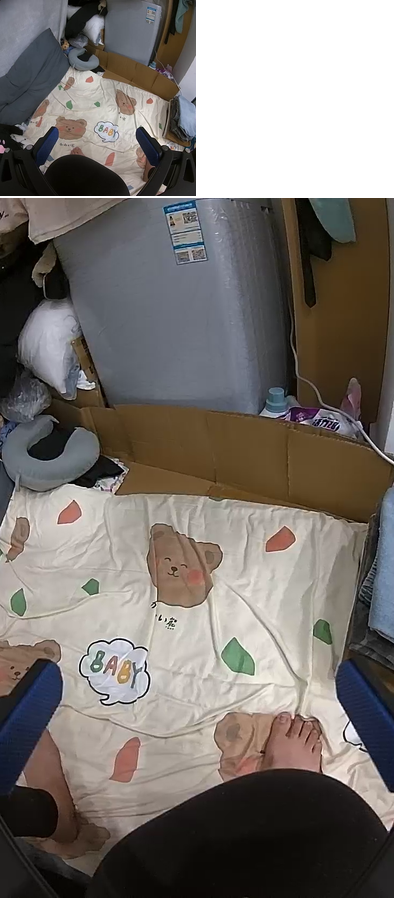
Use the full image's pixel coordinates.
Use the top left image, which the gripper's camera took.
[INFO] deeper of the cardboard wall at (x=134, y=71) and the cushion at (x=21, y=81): the cardboard wall
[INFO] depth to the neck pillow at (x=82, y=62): 78.4 cm
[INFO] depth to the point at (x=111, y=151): 49.8 cm
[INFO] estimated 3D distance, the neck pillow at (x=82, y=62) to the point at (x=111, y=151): 74.6 cm
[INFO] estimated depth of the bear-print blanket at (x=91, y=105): 69.4 cm
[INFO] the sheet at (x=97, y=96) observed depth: 74.2 cm
